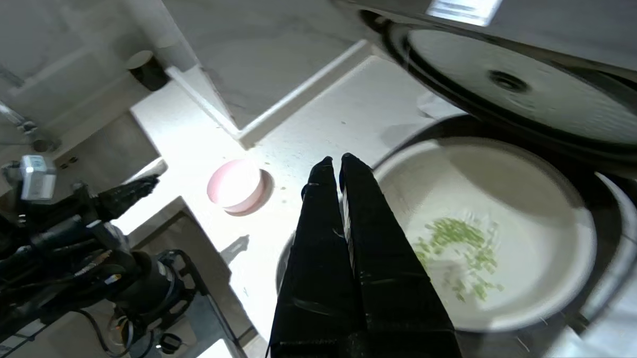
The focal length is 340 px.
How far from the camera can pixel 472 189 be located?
470mm

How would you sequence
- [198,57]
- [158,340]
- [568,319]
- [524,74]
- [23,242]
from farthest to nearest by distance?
[198,57]
[158,340]
[23,242]
[568,319]
[524,74]

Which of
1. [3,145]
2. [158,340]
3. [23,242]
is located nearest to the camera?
[23,242]

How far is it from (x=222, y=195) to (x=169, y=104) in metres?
0.443

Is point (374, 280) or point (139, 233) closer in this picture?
point (374, 280)

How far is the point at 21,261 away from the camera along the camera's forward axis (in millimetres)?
396

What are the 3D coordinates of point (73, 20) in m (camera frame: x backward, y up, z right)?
(-0.968, 0.451, -0.696)

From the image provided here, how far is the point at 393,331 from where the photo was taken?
0.219 ft

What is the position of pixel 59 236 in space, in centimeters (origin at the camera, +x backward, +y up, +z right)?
(-41.1, -7.0, -31.7)

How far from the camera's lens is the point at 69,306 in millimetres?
448

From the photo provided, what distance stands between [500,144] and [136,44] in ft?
3.664

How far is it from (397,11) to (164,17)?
53.1 cm

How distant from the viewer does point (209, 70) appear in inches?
26.04

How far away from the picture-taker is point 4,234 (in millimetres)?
386

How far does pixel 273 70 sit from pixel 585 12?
65.6cm

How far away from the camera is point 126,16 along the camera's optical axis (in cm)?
103.0

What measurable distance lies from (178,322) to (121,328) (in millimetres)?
93

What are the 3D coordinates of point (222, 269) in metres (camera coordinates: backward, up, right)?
(-0.645, -0.173, -0.183)

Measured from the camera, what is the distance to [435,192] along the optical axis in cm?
48.9

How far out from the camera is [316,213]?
0.099m

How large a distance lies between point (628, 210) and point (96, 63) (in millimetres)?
1287

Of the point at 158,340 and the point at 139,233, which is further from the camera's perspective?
the point at 139,233

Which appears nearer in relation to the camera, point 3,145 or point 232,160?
point 232,160
